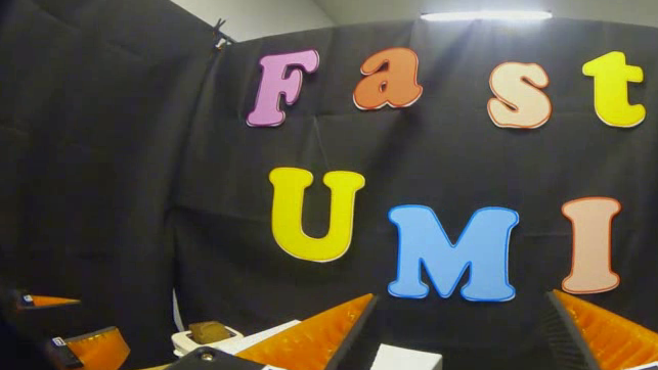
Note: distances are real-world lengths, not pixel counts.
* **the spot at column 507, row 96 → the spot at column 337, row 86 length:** 52.0 centimetres.
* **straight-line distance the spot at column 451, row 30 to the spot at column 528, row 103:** 38.3 centimetres.
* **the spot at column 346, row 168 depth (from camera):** 90.3 centimetres.
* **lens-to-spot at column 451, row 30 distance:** 86.5 centimetres.
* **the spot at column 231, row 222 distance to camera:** 106.1 centimetres.
